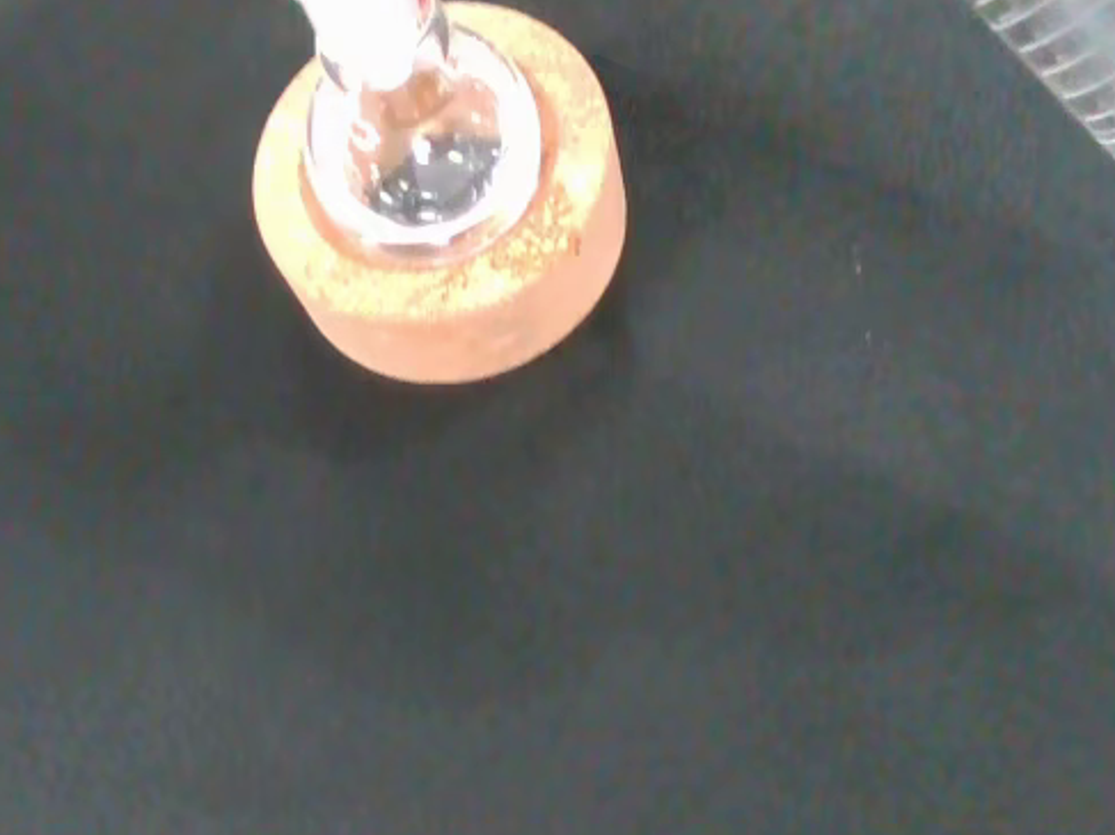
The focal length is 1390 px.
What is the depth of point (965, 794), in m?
0.262
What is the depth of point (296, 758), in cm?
29.2
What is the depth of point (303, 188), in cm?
30.0
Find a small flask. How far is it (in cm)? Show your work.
Pixel: (440, 195)
Edge pixels: (439, 1), (439, 380)
Size in the image = 380 - 1 = 379 px
Actual size ≈ 8.1 cm
Distance = focal length * actual size / size in the image = 1390 * 8.1 / 379 = 29.7 cm
